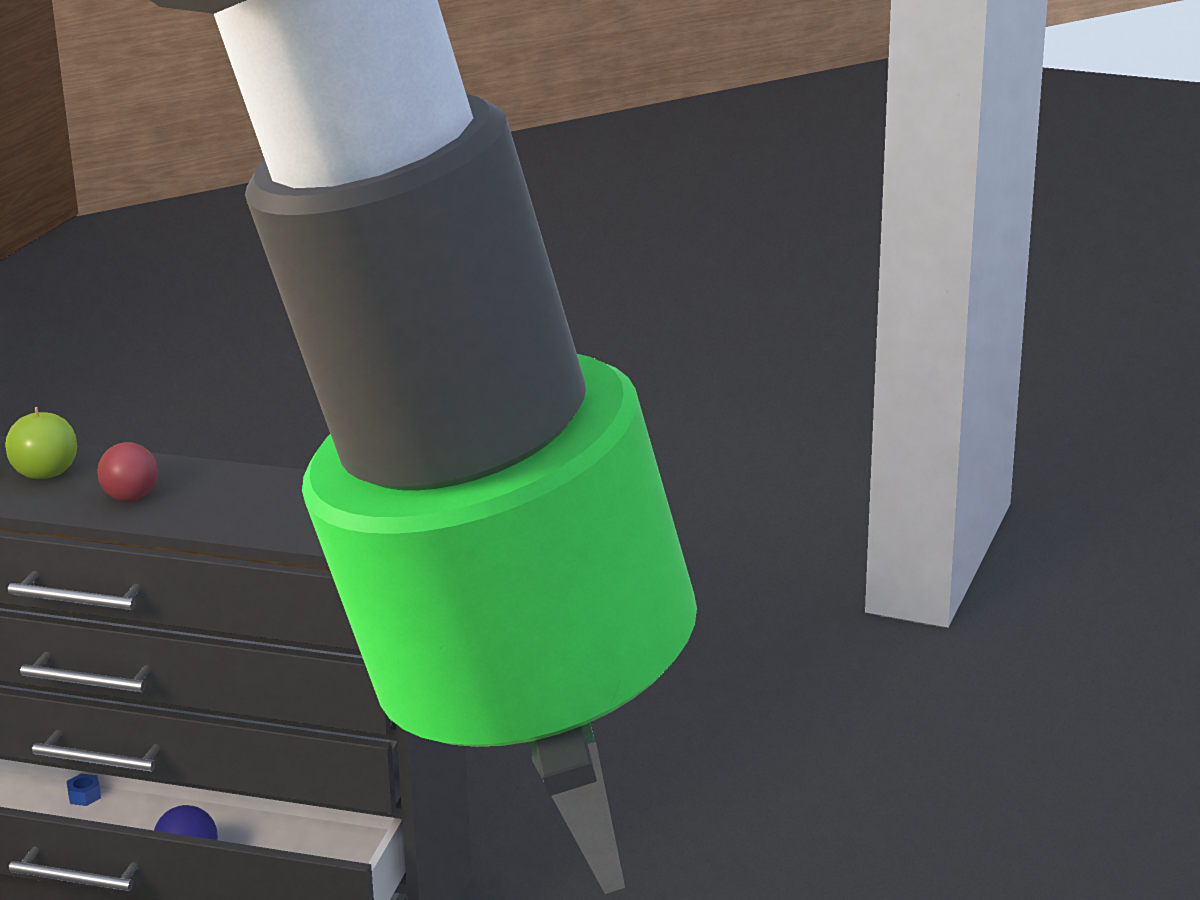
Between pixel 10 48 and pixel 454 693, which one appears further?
pixel 10 48

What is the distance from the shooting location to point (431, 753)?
223.1cm

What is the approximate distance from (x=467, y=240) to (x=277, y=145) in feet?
0.147

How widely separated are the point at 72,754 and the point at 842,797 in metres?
0.851

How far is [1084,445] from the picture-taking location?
3.309 metres

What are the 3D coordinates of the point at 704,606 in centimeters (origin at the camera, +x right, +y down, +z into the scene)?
(13.4, 20.0, 291.2)

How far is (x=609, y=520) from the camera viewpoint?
1.672 feet

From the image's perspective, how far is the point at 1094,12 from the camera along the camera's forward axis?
530.5 centimetres

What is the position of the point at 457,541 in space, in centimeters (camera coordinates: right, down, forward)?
(-3.1, 2.0, 49.7)

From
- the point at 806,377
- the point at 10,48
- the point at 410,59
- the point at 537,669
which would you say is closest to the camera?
the point at 410,59

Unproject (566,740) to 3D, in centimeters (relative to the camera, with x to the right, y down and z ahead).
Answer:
(-0.8, 6.7, 52.1)

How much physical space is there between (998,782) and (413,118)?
7.154 ft

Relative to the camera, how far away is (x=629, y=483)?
0.515 metres

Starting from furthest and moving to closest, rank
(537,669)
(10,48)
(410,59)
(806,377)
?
(10,48), (806,377), (537,669), (410,59)

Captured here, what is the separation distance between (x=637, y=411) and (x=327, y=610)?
1.607 m

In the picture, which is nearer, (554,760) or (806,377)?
(554,760)

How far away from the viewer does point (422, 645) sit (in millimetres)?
514

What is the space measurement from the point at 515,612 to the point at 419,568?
0.024 m

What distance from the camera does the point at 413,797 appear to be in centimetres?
218.9

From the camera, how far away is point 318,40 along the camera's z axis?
463 mm

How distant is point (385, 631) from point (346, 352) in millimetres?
68

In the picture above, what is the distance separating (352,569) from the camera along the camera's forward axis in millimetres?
515
